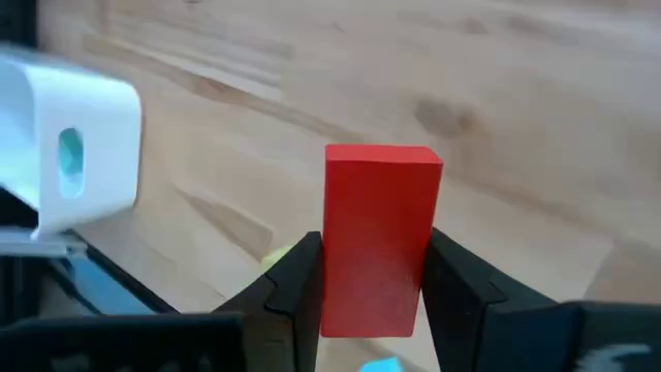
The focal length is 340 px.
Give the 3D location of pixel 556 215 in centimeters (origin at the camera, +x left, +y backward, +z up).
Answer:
(-11.1, -16.8, -1.4)

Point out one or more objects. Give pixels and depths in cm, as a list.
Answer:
- red block (381, 237): 9.1 cm

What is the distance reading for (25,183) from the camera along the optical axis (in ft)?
1.132

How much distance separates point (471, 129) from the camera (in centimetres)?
18.0

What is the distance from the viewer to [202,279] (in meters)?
0.304

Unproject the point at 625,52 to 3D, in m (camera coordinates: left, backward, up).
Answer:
(-0.127, -0.146, 0.060)

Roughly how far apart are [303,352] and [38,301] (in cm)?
59.2

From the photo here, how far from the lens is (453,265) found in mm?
79

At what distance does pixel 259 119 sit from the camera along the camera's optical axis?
9.67 inches

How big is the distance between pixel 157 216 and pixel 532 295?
33.3cm

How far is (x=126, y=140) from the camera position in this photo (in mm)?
293

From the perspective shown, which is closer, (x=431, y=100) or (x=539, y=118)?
(x=539, y=118)

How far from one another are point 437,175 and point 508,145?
0.110m

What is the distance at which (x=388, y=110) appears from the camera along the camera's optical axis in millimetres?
200

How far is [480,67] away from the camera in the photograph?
0.570ft

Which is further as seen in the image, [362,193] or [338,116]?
[338,116]

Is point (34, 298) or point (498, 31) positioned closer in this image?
point (498, 31)

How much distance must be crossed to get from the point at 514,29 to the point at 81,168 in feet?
1.051
